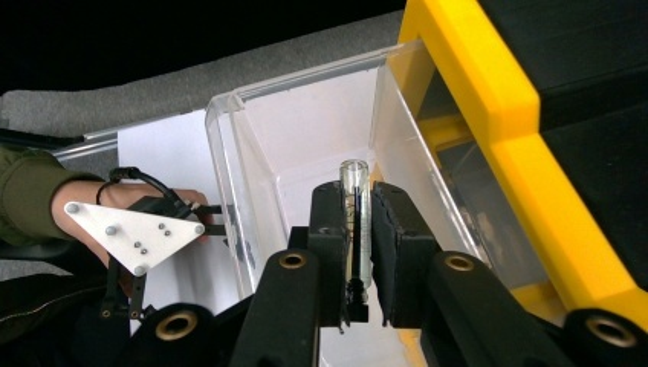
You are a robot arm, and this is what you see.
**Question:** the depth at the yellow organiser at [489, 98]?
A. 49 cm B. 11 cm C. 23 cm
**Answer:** B. 11 cm

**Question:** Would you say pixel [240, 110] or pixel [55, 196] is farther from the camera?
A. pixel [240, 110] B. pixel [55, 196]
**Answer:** B. pixel [55, 196]

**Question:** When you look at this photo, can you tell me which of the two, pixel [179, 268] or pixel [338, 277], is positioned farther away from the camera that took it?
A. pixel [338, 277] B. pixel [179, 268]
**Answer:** B. pixel [179, 268]

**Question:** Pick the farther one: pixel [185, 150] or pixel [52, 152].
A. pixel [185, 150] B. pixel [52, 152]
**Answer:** B. pixel [52, 152]

